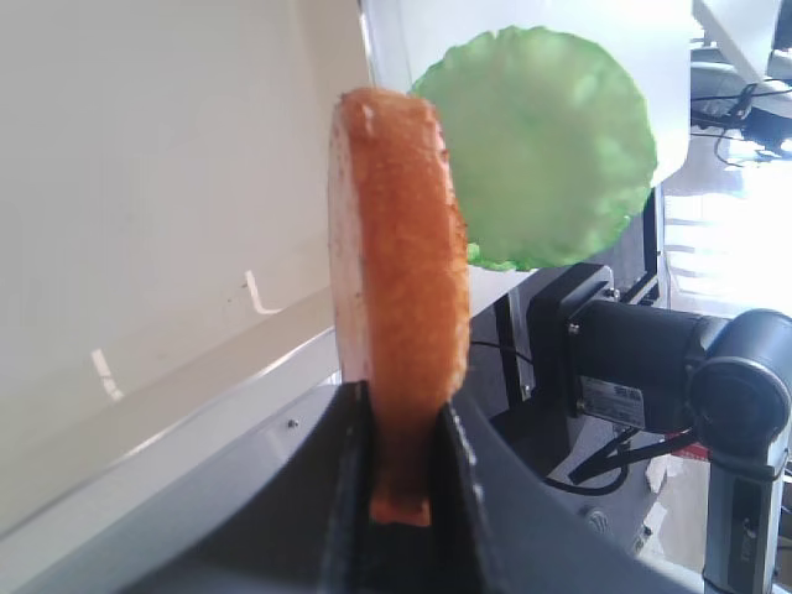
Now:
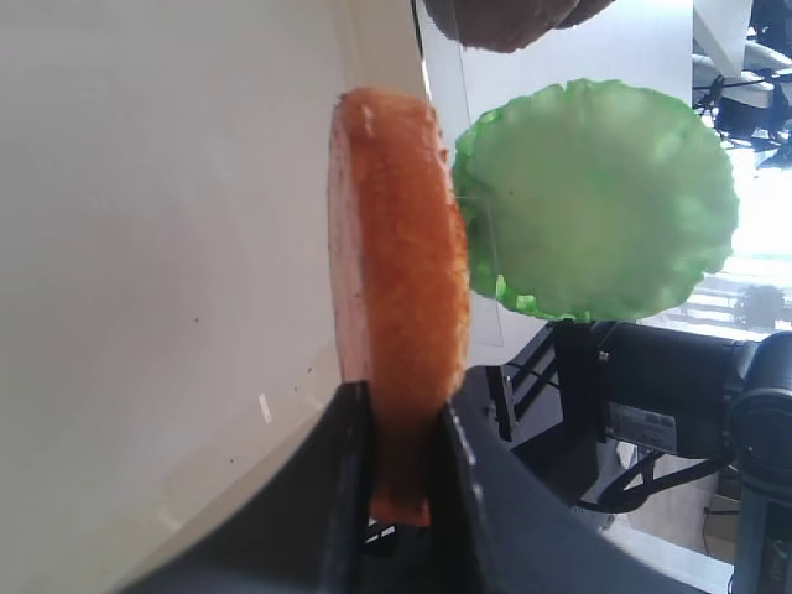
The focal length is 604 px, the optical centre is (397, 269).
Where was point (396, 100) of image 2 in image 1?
moved
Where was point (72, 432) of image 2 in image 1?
[6, 295]
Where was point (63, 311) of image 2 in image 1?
[1, 186]
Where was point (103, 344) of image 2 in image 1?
[38, 222]
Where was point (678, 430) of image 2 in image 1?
[645, 403]
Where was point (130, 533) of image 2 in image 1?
[59, 399]
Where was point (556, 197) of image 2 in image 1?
[490, 142]
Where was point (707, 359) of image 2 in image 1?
[673, 332]
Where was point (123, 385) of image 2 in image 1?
[56, 263]
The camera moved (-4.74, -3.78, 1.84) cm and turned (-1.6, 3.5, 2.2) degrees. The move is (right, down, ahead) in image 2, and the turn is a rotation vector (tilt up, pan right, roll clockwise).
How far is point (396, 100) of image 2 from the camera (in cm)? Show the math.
Same point in image 1: it moved, so can't triangulate
Depth by eye ~ 10.4 cm
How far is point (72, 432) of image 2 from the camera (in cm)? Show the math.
Same point in image 1: (6, 295)
Lens distortion: small
With the camera's turn undone = (6, 295) rotated by (1.6, -3.5, -2.2) degrees = (-47, 295)
Parallax in y = 295 - 432 = -137 px
Pixels from centre = 295 - 269 = 26 px
Depth = (focal length * move down - pixels from centre * move ahead) / parallax = (604 * (-3.78) - 26 * 1.84) / (-137) = (-2283.12 - 47.84) / (-137) = -2330.96 / (-137) = 17.0 cm
